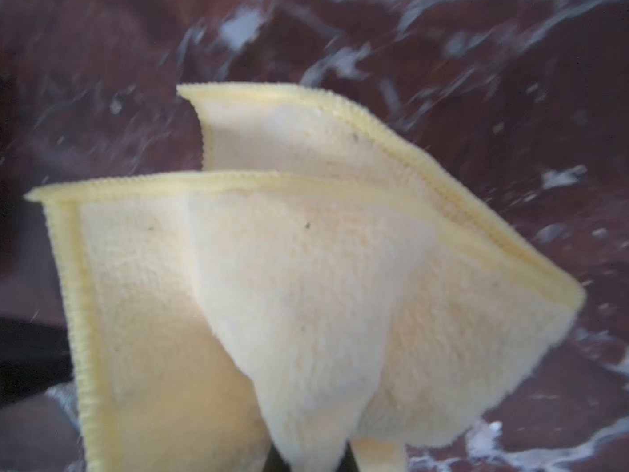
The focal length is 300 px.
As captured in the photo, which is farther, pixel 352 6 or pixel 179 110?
pixel 179 110

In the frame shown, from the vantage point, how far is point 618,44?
4.88 inches

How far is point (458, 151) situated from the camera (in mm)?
139

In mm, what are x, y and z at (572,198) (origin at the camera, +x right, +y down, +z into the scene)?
(114, -15, 136)

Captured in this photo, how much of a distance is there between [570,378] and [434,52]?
0.523 ft

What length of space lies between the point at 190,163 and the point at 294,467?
0.141 meters

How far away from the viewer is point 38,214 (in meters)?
0.181

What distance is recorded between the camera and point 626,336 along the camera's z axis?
0.142 m

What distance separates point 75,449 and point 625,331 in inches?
13.49

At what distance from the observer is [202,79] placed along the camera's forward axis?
0.151 meters

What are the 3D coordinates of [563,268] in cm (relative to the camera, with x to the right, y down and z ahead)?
(11.5, 1.4, 14.1)

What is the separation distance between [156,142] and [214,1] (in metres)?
0.070

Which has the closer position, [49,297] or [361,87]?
[361,87]

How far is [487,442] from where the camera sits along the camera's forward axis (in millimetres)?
162

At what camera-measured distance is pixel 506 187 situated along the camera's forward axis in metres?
0.139

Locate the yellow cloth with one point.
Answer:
(307, 298)

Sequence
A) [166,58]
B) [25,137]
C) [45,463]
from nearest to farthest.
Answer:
[166,58] → [25,137] → [45,463]

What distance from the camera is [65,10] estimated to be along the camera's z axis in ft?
0.512
